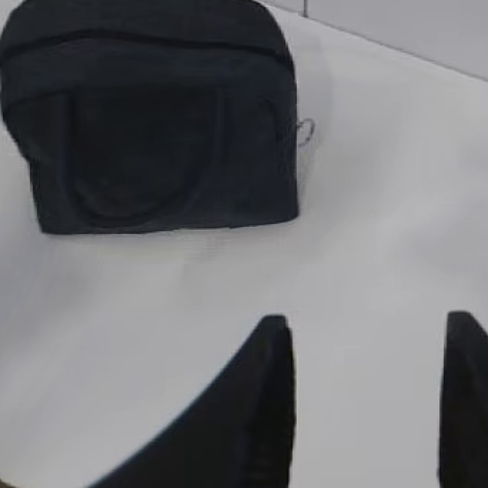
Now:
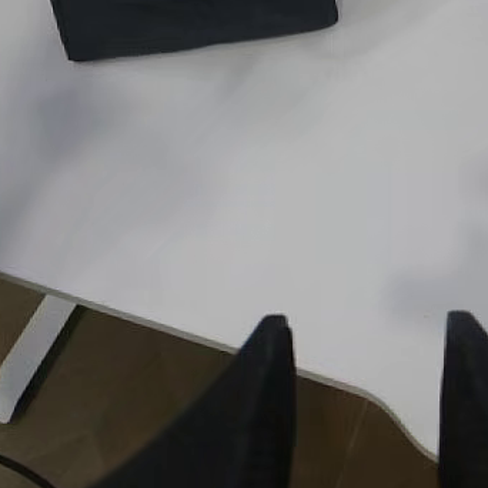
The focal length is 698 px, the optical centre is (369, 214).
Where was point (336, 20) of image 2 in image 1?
[297, 215]
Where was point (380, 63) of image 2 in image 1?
[333, 263]
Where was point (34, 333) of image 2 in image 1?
out of view
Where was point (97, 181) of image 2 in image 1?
[53, 366]
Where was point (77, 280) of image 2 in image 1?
[23, 475]
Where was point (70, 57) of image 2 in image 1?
[44, 231]
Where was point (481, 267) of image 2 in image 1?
out of view
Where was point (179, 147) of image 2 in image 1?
[135, 335]
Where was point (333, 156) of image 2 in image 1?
hidden
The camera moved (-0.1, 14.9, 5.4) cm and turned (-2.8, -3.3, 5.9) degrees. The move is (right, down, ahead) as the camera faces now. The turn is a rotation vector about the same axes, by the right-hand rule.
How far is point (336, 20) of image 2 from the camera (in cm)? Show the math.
Same point in image 1: (297, 215)
Lens distortion: small
Without the rotation = (297, 215) rotated by (2.8, 3.3, -5.9) degrees = (336, 186)
Disparity in y = 186 − 20 = 166 px
Pixels from centre = 186 − 214 = -28 px
Depth = (focal length × move down − pixels from centre × move ahead) / disparity = (698 × 14.9 − (-28) × 5.4) / 166 = (10400.2 − (-151.2)) / 166 = 10551.4 / 166 = 63.6 cm
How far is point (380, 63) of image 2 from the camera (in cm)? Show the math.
Same point in image 1: (333, 263)
Lens distortion: small
Without the rotation = (333, 263) rotated by (2.8, 3.3, -5.9) degrees = (377, 230)
Disparity in y = 230 − 63 = 167 px
Pixels from centre = 230 − 214 = 16 px
Depth = (focal length × move down − pixels from centre × move ahead) / disparity = (698 × 14.9 − 16 × 5.4) / 167 = (10400.2 − 86.4) / 167 = 10313.8 / 167 = 61.8 cm
